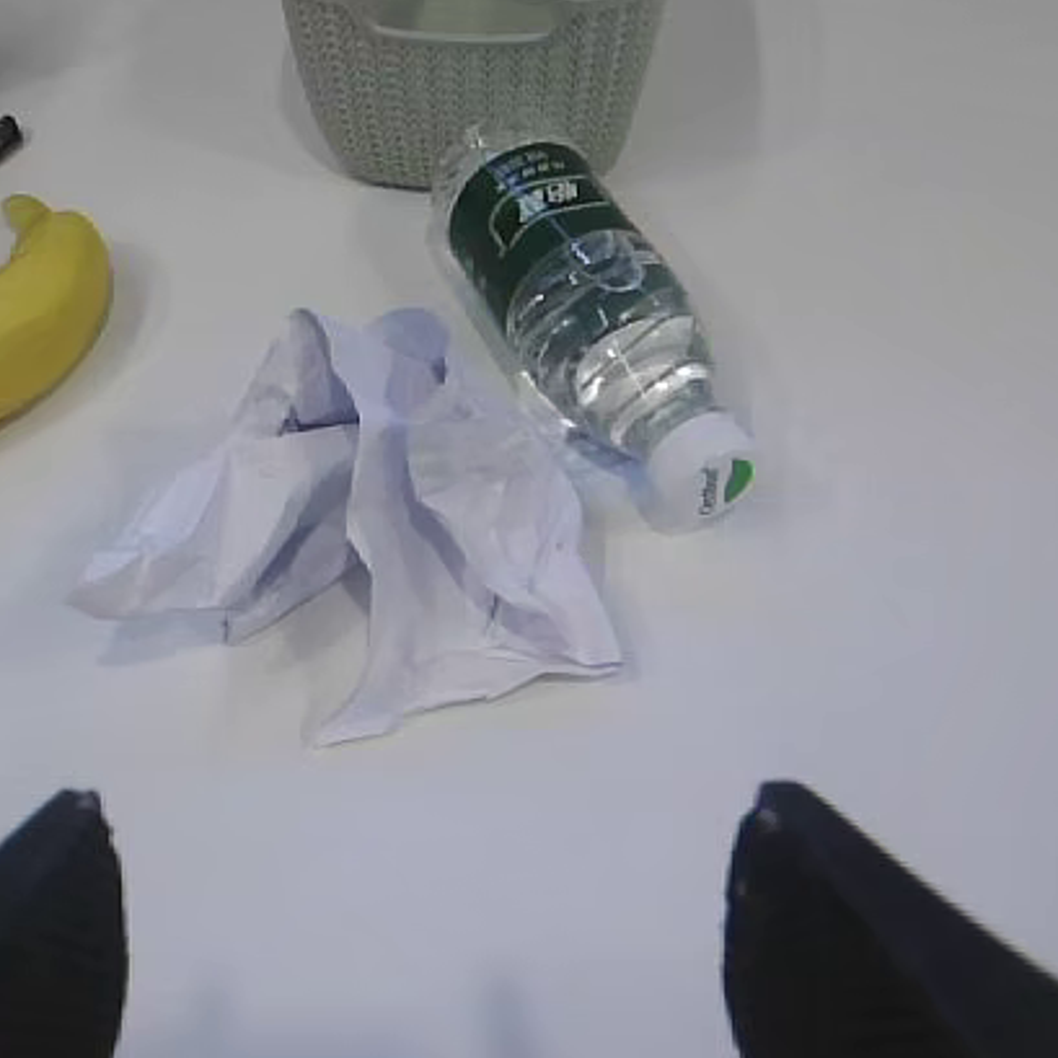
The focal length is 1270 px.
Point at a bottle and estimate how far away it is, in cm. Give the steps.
Position in the image: (593, 314)
Opposite edges: (525, 372), (668, 269)
Apparent size = √((668 − 525)² + (372 − 269)²) = 176 px
Real size ≈ 5.8 cm
Depth = focal length × real size / apparent size = 1270 × 5.8 / 176 = 41.9 cm
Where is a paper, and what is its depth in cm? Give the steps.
Position in the image: (368, 456)
Opposite edges: (228, 438), (526, 682)
Apparent size = √((526 − 228)² + (682 − 438)²) = 385 px
Real size ≈ 11.4 cm
Depth = focal length × real size / apparent size = 1270 × 11.4 / 385 = 37.6 cm
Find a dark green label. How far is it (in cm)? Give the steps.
Position in the image: (536, 197)
Opposite edges: (463, 269), (590, 172)
Apparent size = √((590 − 463)² + (269 − 172)²) = 160 px
Real size ≈ 5.5 cm
Depth = focal length × real size / apparent size = 1270 × 5.5 / 160 = 43.7 cm
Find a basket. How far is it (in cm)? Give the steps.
Position in the image: (404, 63)
Opposite edges: (306, 86), (640, 86)
Apparent size = 640 − 306 = 334 px
Real size ≈ 13.2 cm
Depth = focal length × real size / apparent size = 1270 × 13.2 / 334 = 50.2 cm
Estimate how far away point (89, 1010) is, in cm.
10.7
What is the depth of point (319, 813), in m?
0.359
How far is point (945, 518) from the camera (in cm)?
41.9
